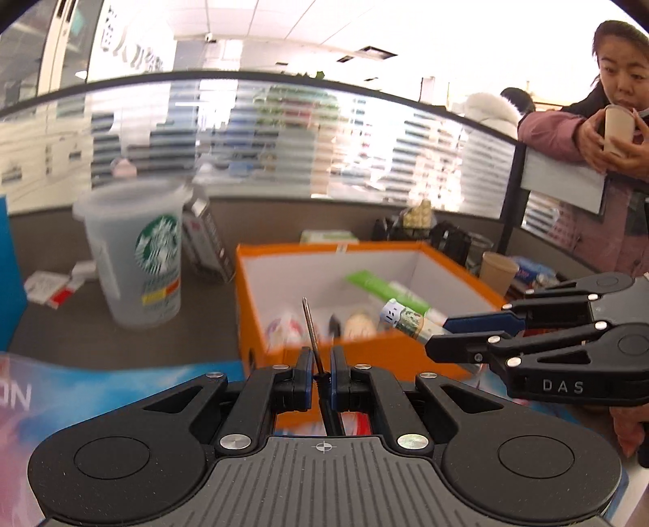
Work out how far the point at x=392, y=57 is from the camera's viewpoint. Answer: 4021 mm.
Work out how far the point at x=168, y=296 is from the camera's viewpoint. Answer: 367 mm.
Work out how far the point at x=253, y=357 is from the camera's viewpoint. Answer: 254 mm.
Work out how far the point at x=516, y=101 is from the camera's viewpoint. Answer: 969 mm.
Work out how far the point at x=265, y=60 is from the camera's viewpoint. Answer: 3884 mm.
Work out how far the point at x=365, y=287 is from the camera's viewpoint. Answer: 399 mm.
